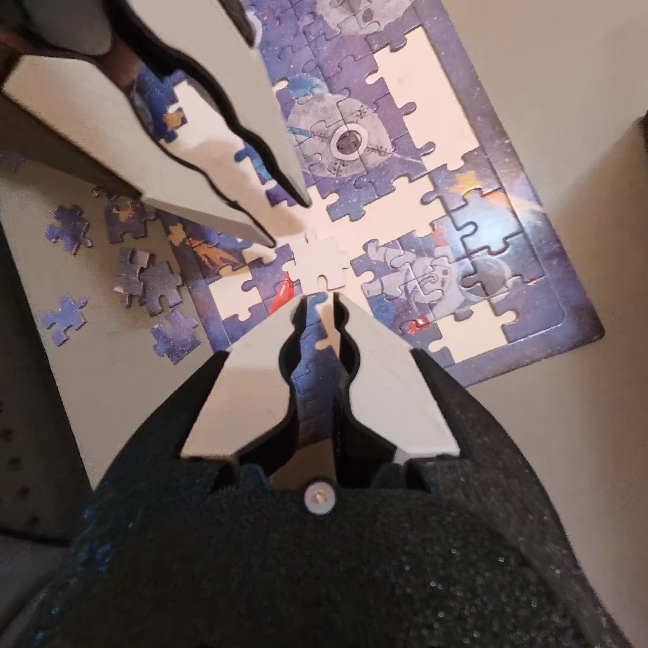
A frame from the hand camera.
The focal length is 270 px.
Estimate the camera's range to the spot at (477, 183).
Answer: 15.6 cm
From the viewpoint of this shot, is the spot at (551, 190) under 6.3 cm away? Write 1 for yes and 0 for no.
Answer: 0
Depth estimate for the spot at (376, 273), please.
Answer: 16.6 cm
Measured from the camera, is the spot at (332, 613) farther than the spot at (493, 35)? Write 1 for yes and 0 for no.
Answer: 0
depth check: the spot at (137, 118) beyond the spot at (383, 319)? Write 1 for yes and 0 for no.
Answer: 0
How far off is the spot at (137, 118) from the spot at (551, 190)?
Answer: 19.9 cm
